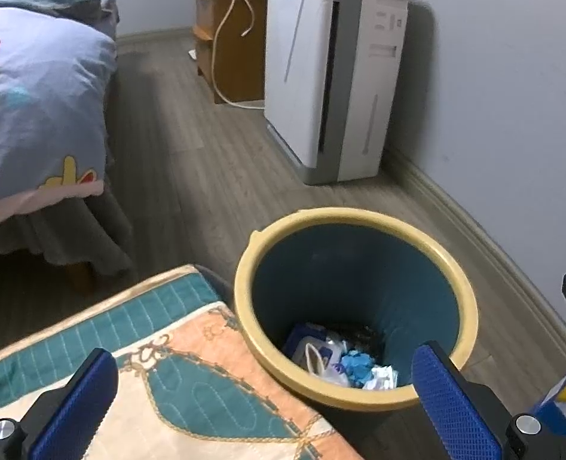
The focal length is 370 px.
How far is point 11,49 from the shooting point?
0.364m

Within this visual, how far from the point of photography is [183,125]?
1256 millimetres

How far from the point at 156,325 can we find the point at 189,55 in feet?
7.090

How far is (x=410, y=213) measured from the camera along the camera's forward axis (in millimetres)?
935

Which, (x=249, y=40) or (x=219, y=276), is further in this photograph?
(x=249, y=40)

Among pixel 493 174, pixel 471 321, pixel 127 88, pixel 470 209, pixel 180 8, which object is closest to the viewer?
pixel 471 321

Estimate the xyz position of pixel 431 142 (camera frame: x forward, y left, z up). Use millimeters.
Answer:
(887, -386, 230)

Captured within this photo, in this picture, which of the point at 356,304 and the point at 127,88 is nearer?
the point at 356,304

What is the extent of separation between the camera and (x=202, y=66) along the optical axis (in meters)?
1.546

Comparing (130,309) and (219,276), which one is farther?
(219,276)

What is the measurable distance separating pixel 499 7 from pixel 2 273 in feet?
4.024

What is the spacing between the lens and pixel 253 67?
134.1 cm

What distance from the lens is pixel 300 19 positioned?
797mm

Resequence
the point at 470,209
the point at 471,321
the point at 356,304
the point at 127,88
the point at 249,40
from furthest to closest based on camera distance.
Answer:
the point at 127,88, the point at 249,40, the point at 470,209, the point at 356,304, the point at 471,321

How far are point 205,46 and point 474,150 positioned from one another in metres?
1.161

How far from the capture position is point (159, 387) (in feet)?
0.979

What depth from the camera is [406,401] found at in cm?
27.1

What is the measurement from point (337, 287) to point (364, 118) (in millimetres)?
553

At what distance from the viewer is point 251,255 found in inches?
15.33

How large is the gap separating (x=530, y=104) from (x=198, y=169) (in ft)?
2.821

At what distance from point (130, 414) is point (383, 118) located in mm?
899

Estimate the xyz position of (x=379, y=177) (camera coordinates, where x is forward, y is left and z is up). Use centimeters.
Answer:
(105.9, -28.5, 15.8)

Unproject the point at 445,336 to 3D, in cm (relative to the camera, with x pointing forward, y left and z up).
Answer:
(38.3, -18.9, -12.0)
